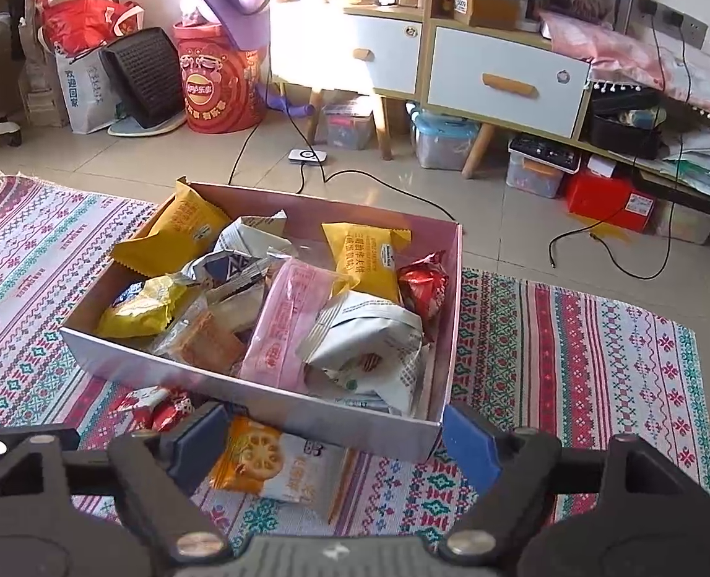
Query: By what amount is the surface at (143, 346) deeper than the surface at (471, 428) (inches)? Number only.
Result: 7.2
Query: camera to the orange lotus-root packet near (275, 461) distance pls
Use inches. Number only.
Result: 9.3
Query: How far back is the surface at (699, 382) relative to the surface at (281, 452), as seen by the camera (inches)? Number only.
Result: 2.6
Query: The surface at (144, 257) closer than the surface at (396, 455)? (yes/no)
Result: No
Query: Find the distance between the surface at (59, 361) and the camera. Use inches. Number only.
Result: 11.5
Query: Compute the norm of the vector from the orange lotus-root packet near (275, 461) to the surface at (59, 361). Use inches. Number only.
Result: 7.6
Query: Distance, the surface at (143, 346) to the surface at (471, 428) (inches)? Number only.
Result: 9.9
